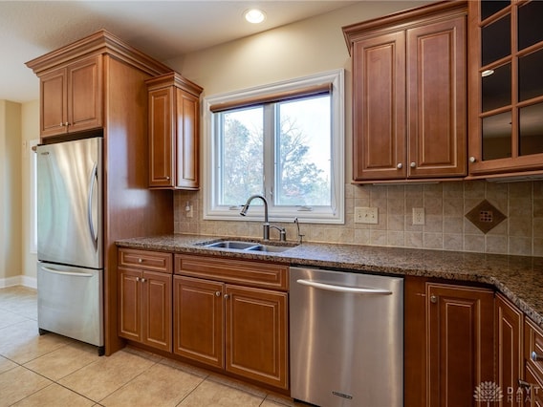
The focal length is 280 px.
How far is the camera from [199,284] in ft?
6.62

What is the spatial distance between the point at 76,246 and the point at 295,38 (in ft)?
8.55

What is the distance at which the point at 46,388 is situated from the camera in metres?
1.90

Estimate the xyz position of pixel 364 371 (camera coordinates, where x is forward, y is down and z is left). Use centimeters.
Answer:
(152, 92, -51)

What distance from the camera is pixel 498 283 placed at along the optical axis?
120 cm

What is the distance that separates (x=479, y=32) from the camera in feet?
4.92

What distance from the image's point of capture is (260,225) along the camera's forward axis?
8.37 ft

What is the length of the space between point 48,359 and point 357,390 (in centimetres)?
239

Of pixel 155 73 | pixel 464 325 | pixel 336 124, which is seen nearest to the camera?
pixel 464 325

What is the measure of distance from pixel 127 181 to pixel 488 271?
2.64 metres

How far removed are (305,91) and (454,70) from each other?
3.49 ft

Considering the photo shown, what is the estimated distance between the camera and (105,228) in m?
2.31

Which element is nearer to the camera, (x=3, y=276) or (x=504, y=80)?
(x=504, y=80)

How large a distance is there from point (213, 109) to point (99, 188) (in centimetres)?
124

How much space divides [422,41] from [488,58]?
1.26 ft

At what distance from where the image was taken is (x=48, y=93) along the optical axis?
8.63ft

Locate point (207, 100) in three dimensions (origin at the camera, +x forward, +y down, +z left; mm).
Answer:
(2800, -1034, 639)

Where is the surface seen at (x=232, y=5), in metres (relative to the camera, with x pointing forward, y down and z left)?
(2.21, -1.58, 0.31)

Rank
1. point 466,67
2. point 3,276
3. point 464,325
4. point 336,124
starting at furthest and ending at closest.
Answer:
point 3,276
point 336,124
point 466,67
point 464,325

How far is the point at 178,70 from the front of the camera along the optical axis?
3012mm

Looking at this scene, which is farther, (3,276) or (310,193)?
(3,276)

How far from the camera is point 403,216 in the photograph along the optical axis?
2008 mm

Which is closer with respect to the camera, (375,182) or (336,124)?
(375,182)
